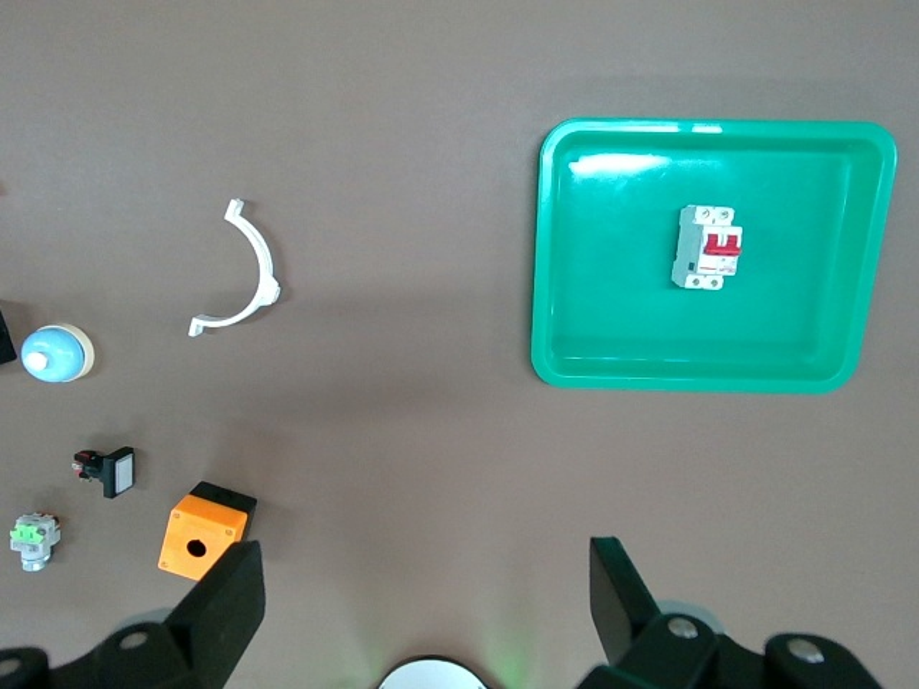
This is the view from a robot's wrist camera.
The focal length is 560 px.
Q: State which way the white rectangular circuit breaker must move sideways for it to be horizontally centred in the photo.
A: left
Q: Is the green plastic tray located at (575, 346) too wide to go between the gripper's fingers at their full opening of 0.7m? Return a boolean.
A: false
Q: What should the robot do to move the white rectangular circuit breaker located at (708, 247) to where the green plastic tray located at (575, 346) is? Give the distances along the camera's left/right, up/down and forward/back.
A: left: 0.100m; down: 0.088m; forward: 0.098m
